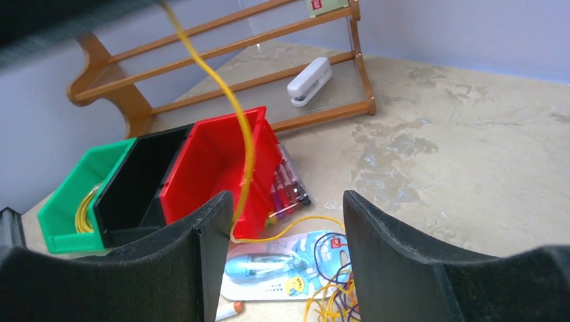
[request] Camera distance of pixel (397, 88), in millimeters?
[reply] 495 mm
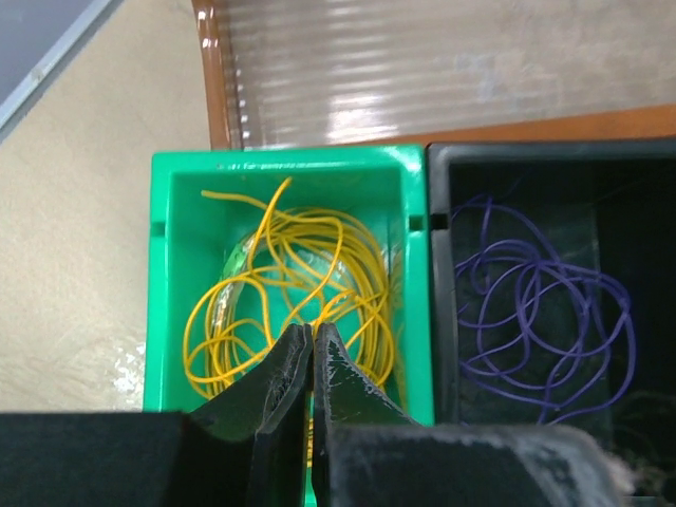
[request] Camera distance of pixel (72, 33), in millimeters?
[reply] 315 mm
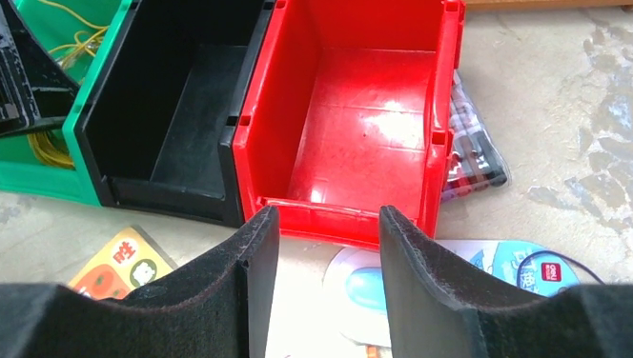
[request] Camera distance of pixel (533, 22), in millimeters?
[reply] 337 mm
